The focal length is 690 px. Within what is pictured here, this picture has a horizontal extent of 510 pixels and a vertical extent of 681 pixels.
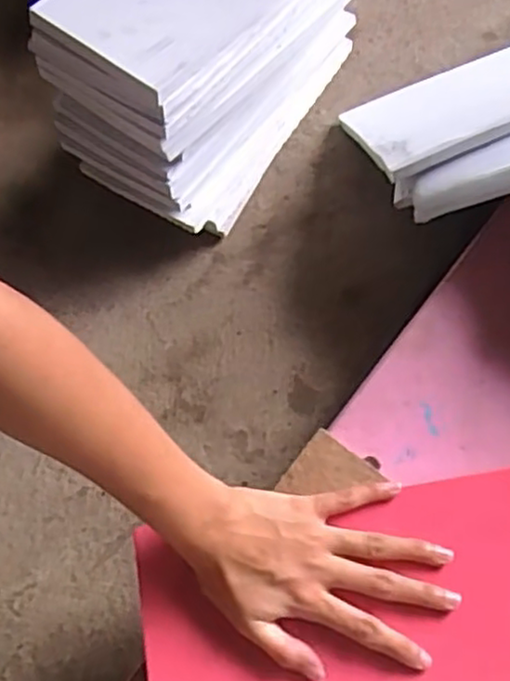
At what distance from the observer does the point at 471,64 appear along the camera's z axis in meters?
0.705

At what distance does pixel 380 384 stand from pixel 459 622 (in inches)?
6.56

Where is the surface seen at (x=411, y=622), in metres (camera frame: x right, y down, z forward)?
(0.096, 0.175, 0.460)

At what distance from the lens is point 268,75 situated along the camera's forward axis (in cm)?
57.6

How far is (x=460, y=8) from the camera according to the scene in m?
0.781

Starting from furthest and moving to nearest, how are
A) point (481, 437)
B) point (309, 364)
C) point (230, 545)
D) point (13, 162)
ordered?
point (13, 162) > point (309, 364) > point (481, 437) > point (230, 545)

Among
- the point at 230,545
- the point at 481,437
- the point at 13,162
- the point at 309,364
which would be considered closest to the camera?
the point at 230,545

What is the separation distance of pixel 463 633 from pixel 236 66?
42.2 centimetres

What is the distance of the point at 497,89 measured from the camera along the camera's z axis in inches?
28.39

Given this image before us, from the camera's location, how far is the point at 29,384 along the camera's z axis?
303 mm

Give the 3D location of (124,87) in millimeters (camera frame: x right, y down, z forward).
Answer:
(-94, -182, 479)

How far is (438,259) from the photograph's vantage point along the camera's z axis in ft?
2.090

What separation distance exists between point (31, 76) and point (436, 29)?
1.486 ft

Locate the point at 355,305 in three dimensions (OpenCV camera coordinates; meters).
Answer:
(0.091, -0.033, 0.639)

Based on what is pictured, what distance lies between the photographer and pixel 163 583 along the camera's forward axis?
45.9 cm

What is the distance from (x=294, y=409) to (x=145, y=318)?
160 millimetres

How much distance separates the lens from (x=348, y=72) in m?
0.744

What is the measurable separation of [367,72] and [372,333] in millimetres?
317

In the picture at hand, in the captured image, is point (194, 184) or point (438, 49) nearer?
point (194, 184)

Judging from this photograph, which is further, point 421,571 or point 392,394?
point 392,394

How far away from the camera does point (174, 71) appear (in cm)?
46.0

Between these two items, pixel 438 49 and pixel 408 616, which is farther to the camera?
pixel 438 49

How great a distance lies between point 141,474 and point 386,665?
0.207 meters
